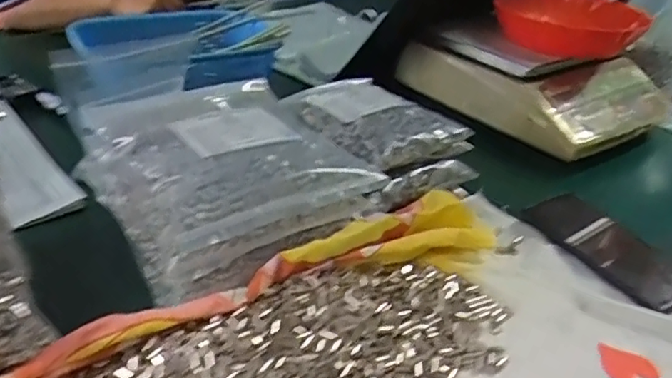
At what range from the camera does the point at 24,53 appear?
101.2 cm

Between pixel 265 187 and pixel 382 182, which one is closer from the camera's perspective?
pixel 265 187

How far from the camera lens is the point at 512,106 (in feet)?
2.451

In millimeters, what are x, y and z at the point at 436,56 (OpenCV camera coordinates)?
(141, -185, 787)

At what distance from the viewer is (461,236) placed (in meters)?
0.521

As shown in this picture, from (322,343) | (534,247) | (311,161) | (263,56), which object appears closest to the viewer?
(322,343)

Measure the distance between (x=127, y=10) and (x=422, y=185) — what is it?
2.229 ft

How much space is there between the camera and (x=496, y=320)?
468 mm

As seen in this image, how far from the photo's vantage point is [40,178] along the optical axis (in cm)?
60.3

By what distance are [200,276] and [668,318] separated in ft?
1.259

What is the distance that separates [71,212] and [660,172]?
29.95 inches

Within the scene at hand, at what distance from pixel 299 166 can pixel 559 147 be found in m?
0.385

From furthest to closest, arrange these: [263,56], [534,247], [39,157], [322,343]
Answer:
[263,56] > [39,157] > [534,247] > [322,343]

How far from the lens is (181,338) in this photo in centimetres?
40.6

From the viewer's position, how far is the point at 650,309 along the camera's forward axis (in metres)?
0.477

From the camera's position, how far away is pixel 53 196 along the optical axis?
1.897 feet

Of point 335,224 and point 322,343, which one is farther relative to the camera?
point 335,224

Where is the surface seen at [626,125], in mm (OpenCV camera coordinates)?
(392, -86, 759)

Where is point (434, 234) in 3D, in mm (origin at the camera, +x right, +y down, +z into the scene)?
(90, 41, 514)

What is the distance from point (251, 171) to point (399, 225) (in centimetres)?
14.4

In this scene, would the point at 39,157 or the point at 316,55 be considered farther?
the point at 316,55

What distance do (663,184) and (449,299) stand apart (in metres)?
0.500

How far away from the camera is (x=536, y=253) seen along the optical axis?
54.5 centimetres
